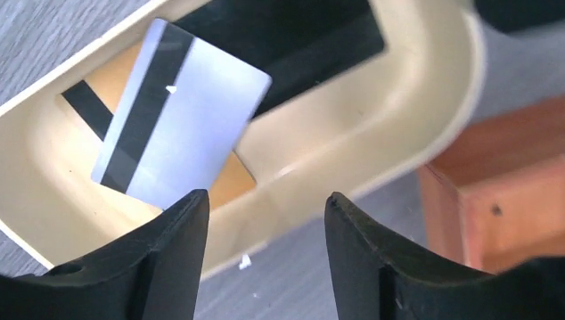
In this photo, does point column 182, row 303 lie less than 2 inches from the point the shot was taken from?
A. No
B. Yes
A
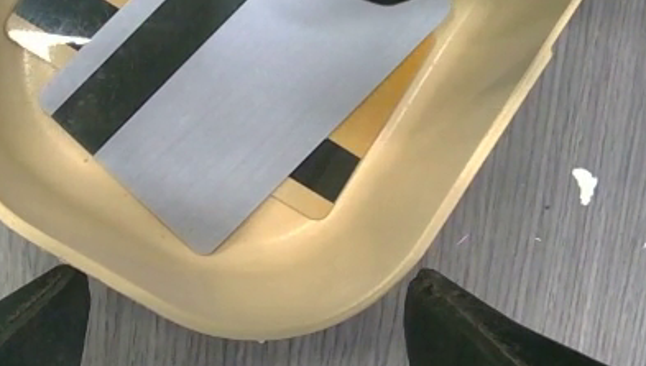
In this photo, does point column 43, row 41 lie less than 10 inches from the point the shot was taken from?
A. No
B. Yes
B
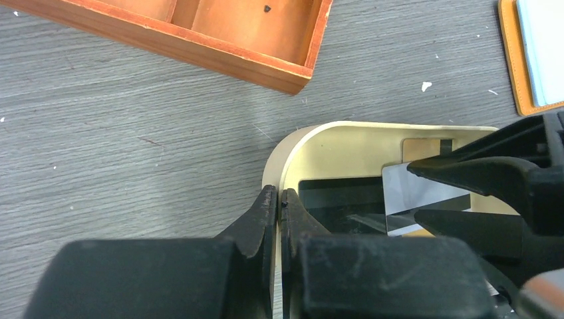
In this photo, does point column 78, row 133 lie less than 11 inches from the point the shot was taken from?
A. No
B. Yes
B
